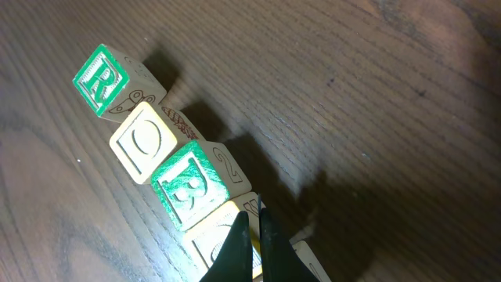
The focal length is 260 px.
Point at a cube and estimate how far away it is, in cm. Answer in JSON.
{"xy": [115, 83], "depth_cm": 12.7}
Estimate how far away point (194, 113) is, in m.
0.14
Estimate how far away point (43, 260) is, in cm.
17.5
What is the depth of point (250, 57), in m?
0.14
